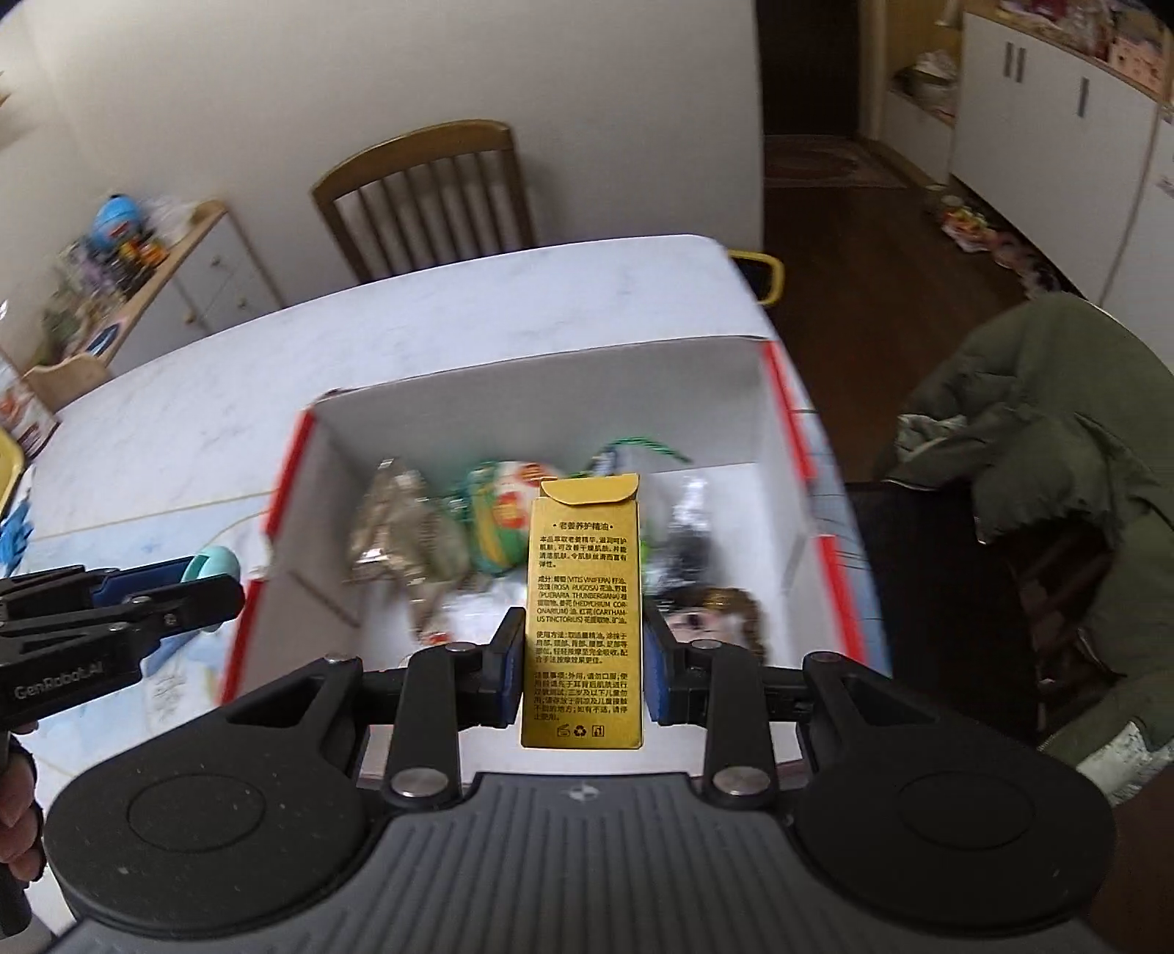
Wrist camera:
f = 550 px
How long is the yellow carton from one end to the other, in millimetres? Around 67 mm long.
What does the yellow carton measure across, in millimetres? About 27 mm across.
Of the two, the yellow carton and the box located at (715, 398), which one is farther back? Looks like the box.
